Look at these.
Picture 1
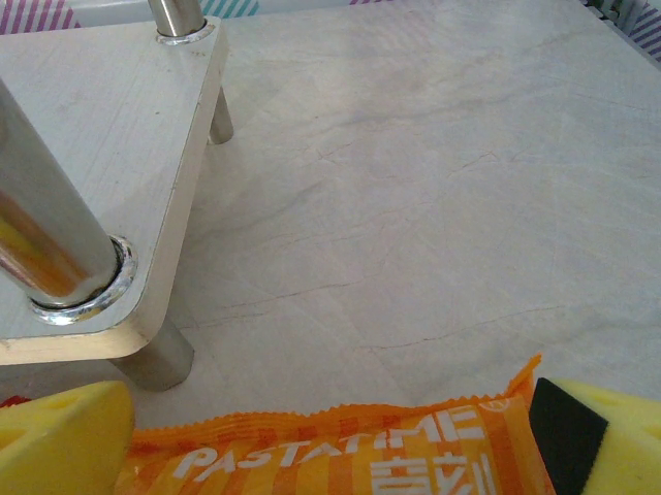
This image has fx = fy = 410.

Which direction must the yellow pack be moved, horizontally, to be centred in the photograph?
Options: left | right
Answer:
left
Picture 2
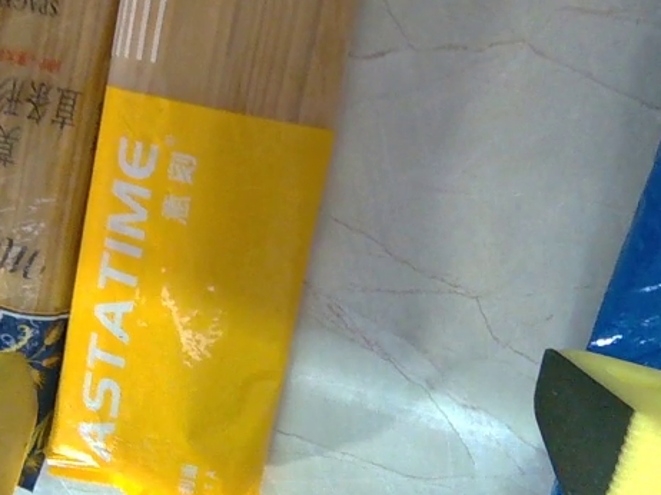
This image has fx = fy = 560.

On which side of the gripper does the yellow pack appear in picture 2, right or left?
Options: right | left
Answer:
left
